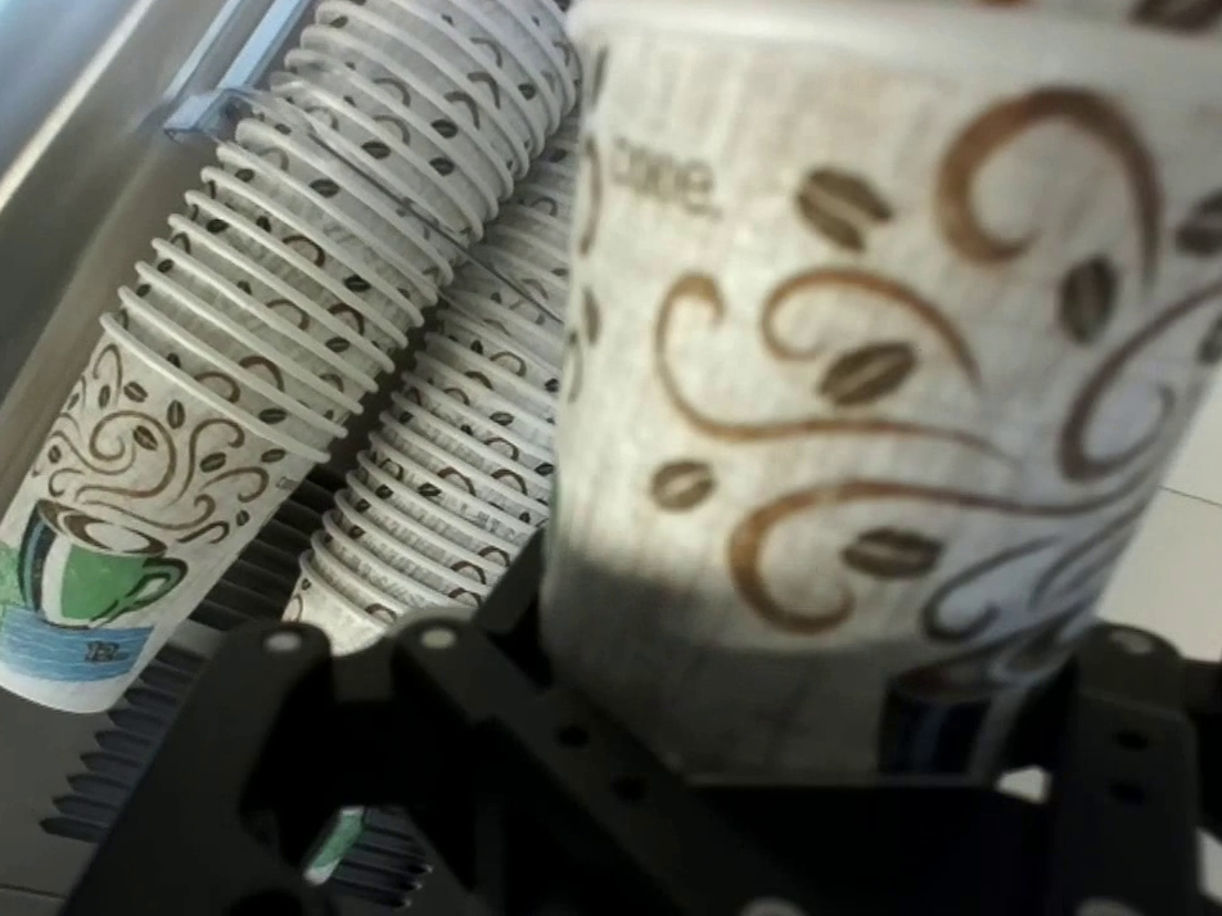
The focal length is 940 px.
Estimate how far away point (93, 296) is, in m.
0.41
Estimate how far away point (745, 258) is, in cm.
7.8
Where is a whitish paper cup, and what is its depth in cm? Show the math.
Location: (159, 481)
Opposite edges: (25, 480), (195, 603)
Size in the image = √((195 - 25)² + (603 - 480)²) = 210 px
Actual size ≈ 6.5 cm
Depth = focal length · actual size / size in the image = 940 · 6.5 / 210 = 29.1 cm
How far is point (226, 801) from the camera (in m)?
0.09
